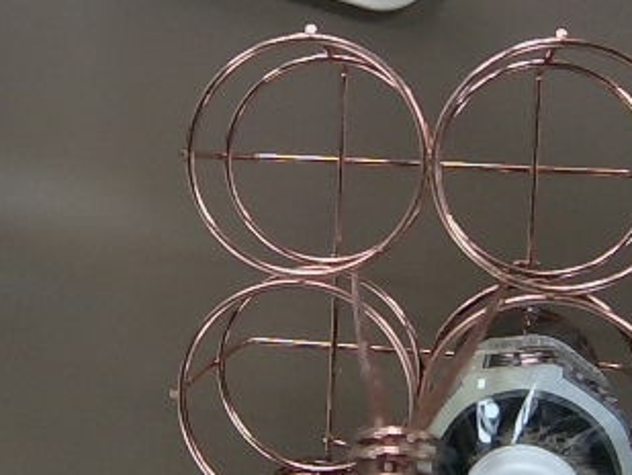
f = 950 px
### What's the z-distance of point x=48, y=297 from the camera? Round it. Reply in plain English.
The estimated depth of point x=48, y=297 from the camera is 59 centimeters.

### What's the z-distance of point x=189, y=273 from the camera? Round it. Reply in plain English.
The estimated depth of point x=189, y=273 from the camera is 59 centimeters.

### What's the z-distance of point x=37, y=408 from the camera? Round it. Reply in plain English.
The estimated depth of point x=37, y=408 from the camera is 59 centimeters.

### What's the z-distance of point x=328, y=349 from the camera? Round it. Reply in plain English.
The estimated depth of point x=328, y=349 from the camera is 58 centimeters.

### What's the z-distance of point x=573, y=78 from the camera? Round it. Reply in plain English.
The estimated depth of point x=573, y=78 from the camera is 56 centimeters.

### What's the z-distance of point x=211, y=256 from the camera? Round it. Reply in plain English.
The estimated depth of point x=211, y=256 from the camera is 58 centimeters.

